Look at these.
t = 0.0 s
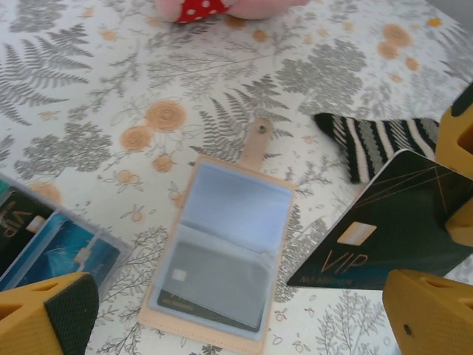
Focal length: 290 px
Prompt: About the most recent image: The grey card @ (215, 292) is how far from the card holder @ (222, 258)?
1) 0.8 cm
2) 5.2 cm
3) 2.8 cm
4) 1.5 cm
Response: 3

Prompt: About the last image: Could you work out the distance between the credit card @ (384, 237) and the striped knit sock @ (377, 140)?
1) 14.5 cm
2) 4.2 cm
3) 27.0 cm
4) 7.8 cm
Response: 3

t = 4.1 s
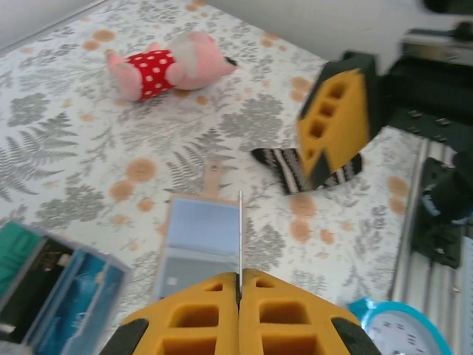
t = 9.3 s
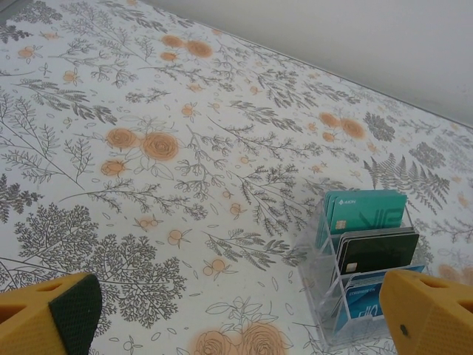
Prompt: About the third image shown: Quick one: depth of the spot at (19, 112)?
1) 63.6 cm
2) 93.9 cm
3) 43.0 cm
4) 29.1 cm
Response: 4

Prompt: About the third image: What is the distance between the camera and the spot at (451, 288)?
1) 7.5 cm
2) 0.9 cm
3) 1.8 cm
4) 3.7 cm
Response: 1

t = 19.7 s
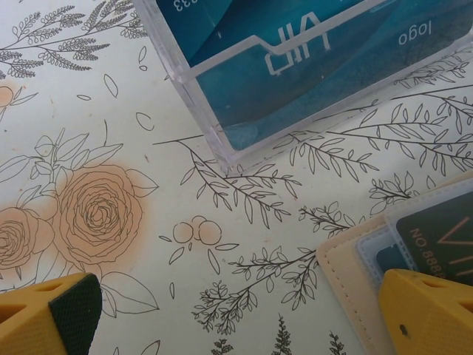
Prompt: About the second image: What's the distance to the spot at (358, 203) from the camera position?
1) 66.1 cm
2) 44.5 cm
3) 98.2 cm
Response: 2

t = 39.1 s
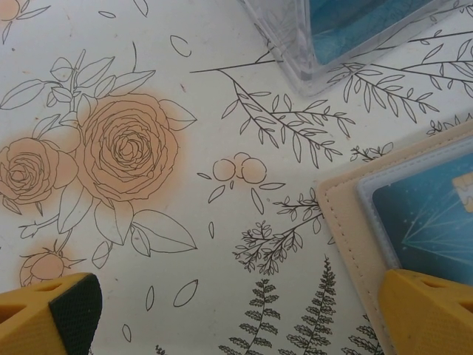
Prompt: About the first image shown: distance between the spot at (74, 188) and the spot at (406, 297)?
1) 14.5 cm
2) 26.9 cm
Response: 2

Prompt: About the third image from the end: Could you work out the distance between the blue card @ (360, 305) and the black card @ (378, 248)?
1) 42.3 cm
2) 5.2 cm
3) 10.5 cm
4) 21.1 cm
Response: 2

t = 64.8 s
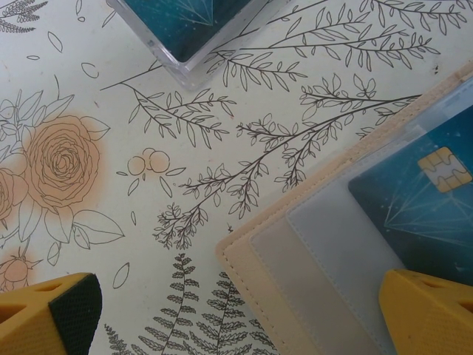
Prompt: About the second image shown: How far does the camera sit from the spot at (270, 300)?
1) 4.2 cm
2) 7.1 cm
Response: 2

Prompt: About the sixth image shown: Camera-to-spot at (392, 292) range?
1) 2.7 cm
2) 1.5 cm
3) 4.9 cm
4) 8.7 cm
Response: 4

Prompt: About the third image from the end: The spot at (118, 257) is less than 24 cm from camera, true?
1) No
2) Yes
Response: 2

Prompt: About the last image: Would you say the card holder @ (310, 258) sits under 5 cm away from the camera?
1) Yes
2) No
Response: 2

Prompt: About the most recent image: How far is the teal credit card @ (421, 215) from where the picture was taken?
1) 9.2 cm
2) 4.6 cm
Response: 1

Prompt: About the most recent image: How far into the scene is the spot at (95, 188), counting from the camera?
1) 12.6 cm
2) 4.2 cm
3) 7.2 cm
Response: 1

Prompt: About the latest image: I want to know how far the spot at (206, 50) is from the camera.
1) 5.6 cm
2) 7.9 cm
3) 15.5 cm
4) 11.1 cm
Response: 4

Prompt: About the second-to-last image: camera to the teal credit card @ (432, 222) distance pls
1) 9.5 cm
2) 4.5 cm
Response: 1

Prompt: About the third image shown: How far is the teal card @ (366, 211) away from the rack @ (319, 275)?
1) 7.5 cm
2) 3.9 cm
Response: 1

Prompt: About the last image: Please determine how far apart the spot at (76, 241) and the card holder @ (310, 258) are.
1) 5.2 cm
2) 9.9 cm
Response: 2

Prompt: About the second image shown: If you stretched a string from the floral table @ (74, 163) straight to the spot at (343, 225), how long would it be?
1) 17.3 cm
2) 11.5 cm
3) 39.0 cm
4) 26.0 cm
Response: 3

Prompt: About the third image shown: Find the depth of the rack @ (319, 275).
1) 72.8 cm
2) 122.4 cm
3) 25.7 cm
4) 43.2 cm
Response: 3

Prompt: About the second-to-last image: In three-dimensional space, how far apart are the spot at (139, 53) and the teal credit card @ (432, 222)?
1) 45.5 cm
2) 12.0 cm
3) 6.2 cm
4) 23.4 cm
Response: 2

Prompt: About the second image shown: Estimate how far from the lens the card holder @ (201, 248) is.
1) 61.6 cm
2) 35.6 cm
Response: 2

